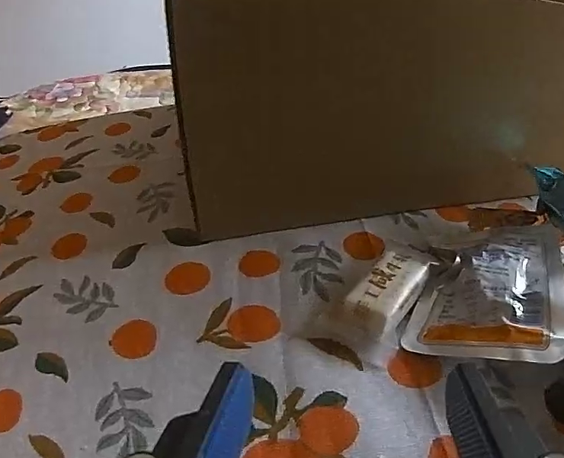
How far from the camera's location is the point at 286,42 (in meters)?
0.173

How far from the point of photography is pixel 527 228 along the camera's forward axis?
0.665 ft

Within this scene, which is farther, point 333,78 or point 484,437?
point 333,78

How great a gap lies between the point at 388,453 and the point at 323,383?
3.6 cm

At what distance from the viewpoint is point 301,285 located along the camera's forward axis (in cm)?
20.7

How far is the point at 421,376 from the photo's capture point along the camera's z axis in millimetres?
166

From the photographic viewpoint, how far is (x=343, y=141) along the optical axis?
0.682ft

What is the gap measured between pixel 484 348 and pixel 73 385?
0.161 metres

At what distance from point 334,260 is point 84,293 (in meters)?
0.120

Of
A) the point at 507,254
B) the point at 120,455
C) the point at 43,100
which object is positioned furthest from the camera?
the point at 43,100

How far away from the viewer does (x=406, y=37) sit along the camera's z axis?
0.178 metres

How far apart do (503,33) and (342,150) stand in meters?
0.093

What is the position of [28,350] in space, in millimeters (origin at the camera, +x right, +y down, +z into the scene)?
(-113, 51, 180)

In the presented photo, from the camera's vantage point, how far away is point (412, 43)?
0.180 m

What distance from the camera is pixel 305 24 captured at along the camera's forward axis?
0.169 metres

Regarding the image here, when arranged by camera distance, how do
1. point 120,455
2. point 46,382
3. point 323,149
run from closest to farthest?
point 120,455 → point 46,382 → point 323,149

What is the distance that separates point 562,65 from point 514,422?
0.195m

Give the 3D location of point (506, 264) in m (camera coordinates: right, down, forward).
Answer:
(0.094, 0.015, 0.182)

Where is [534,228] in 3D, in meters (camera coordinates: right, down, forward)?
(0.120, -0.001, 0.202)

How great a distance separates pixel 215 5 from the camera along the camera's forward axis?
0.158 m

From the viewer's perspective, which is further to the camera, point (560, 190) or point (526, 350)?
point (560, 190)
